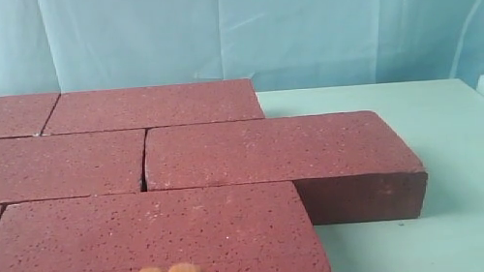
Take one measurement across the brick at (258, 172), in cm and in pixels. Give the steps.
Actual size: about 23.1 cm
Opposite edges: (147, 180), (420, 162)
Size in the image = sqrt((420 - 147)^2 + (180 - 162)^2) = 274 px
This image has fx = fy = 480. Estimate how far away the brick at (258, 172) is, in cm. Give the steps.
Distance = focal length * actual size / size in the image = 480 * 23.1 / 274 = 40.5 cm
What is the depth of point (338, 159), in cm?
41.9
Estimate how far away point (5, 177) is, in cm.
43.8
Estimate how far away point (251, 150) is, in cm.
44.5
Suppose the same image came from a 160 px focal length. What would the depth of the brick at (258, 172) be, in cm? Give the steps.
Distance = focal length * actual size / size in the image = 160 * 23.1 / 274 = 13.5 cm
